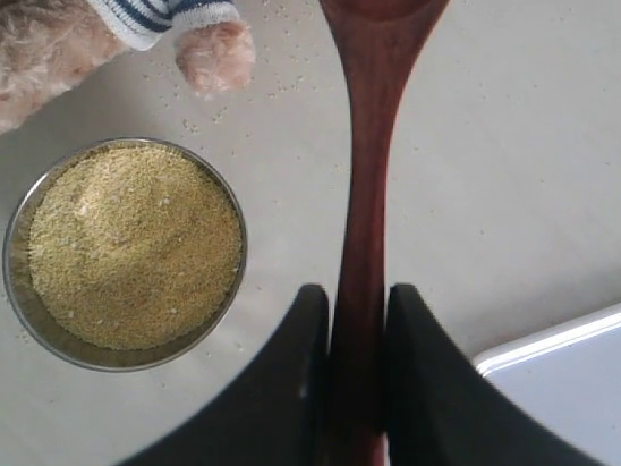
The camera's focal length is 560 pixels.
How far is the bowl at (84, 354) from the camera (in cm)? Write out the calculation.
Real span: about 13.7 cm
Edge pixels: (124, 138), (124, 371)
Span in the image = 371 - 138 = 233 px
Distance from the camera = focal length * real span / span in the image = 560 * 13.7 / 233 = 32.9 cm
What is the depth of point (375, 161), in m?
0.11
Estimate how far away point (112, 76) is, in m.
0.41
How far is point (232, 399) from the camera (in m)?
0.07
